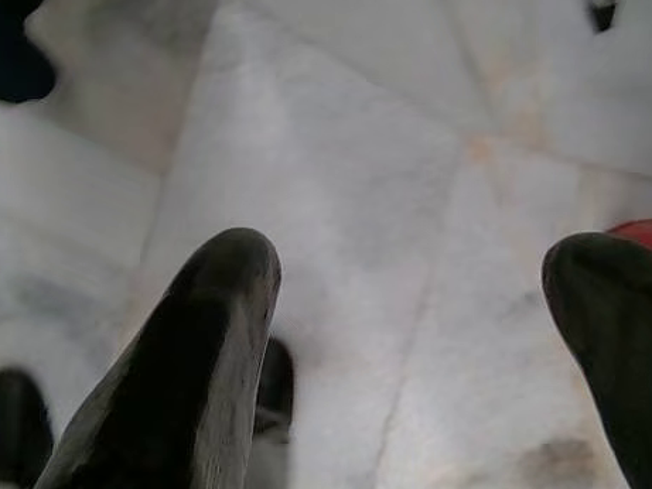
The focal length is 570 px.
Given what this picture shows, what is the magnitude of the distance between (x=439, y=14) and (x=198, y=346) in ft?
2.183

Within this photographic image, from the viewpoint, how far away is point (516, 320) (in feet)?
2.102

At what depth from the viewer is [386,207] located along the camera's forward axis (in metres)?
0.641

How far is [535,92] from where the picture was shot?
2.140 feet

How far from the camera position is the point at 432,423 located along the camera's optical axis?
2.081 ft

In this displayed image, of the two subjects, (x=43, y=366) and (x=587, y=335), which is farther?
(x=43, y=366)

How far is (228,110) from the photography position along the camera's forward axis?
2.104ft

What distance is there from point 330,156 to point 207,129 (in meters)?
0.141

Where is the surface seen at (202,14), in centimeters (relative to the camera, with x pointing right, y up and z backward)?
(-14.1, 26.2, -64.7)

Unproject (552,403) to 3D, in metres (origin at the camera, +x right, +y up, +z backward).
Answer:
(0.250, -0.177, -0.639)

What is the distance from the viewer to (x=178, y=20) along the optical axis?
646 millimetres

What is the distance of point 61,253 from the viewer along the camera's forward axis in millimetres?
627

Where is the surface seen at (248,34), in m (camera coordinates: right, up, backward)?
(-0.089, 0.238, -0.647)

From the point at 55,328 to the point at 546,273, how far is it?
62.5 centimetres

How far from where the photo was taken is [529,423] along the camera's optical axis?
0.638 meters

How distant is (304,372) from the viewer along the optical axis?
2.073ft

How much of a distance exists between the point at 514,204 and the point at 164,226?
0.391m

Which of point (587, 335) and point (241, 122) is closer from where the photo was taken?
point (587, 335)

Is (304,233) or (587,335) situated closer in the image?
(587,335)

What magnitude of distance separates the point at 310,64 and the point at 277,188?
14.7 centimetres

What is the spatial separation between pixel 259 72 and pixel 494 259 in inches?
13.26
